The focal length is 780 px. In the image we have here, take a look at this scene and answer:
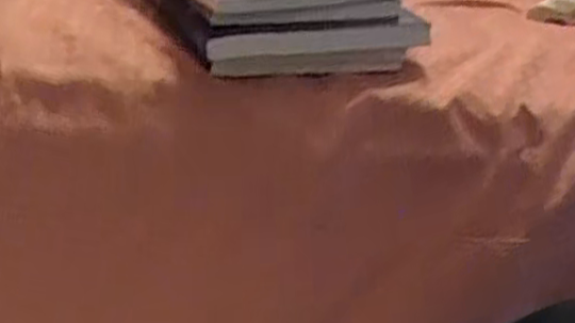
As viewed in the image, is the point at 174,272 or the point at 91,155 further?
the point at 174,272

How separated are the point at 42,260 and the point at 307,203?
8.14 inches

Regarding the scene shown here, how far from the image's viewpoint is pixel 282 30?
0.534 metres

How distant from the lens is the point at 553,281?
578 mm

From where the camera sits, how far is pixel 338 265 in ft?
1.871

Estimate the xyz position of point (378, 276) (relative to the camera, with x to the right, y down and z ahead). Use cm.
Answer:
(6.6, 8.4, 57.1)

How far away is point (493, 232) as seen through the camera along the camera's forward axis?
1.842 ft

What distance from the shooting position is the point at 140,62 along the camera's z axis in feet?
1.766

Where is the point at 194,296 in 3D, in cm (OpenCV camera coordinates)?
(-7.1, 10.3, 59.7)

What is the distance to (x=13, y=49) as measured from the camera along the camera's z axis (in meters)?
0.536

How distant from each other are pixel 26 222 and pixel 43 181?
41mm

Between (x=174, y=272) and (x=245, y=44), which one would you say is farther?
(x=174, y=272)

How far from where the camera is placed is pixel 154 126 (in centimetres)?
53.3

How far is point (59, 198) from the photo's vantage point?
557mm

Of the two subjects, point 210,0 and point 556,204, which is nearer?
point 210,0

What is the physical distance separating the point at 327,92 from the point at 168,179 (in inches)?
5.14

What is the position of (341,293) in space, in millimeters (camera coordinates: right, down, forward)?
(40, 97, 575)

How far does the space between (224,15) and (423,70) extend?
15.9 centimetres

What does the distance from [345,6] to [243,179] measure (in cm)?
14.3

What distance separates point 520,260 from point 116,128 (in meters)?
0.305

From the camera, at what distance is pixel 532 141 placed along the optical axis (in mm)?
558
